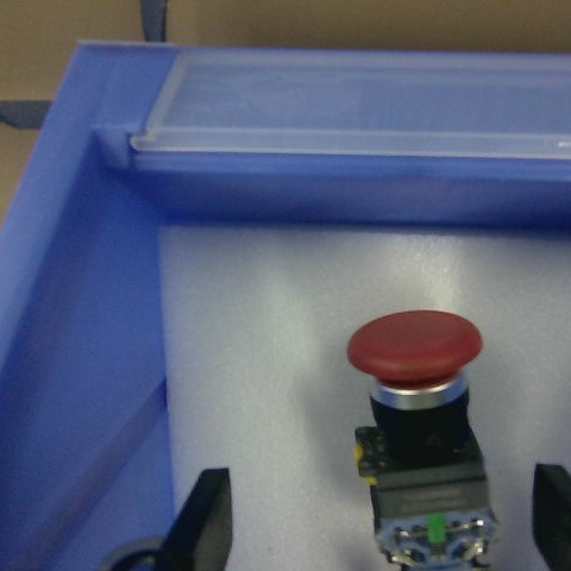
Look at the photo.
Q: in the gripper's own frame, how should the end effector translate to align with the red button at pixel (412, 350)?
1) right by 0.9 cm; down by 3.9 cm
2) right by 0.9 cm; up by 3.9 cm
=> 2
